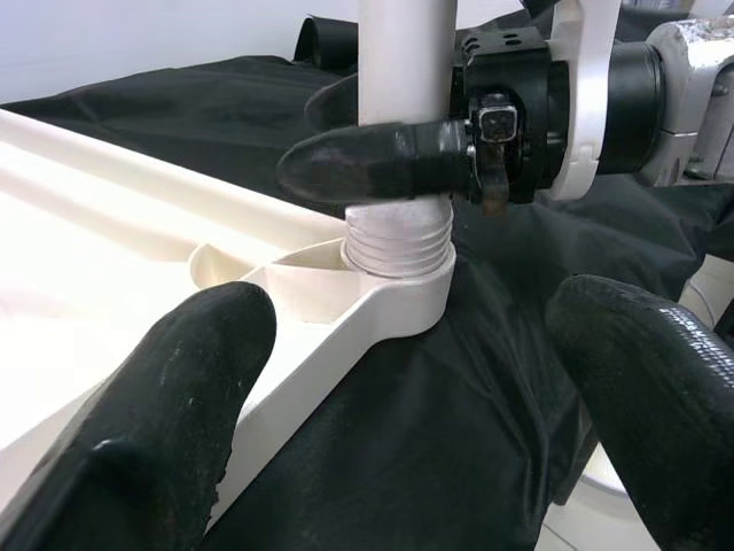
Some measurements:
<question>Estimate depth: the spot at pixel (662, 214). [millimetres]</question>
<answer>About 314 millimetres.</answer>
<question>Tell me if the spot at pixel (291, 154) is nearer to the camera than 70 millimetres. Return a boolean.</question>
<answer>False</answer>
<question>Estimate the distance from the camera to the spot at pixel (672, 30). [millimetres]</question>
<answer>About 149 millimetres.</answer>
